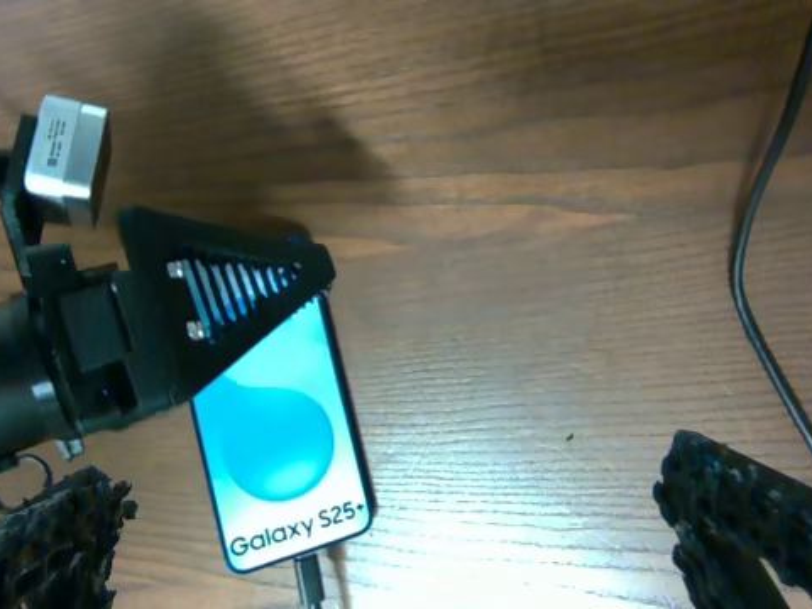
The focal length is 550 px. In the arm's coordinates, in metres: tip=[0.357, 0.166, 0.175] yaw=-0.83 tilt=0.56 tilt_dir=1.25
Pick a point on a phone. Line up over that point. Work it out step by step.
Phone: at (273, 411)
Going straight down, the gripper lands at: (478, 392)
Error right in the image ≈ -0.105 m
Error up in the image ≈ -0.012 m
Image right, in the arm's axes = (cos(yaw), sin(yaw)) = (cos(-0.83), sin(-0.83)) = (0.675, -0.738)
Image up, in the arm's axes = (-sin(yaw), cos(yaw)) = (0.738, 0.675)
Move = error right × image right + error up × image up = -0.105 × (0.675, -0.738) + (-0.012) × (0.738, 0.675) = (-0.080, 0.069) m
Goal = tip + move = (0.357, 0.166) + (-0.080, 0.069) = (0.277, 0.235) m
Distance to move = √((-0.080)² + 0.069²) = 0.106 m
Lined up to begin with (within 0.02 m)? 0.106 ≥ 0.02, so no
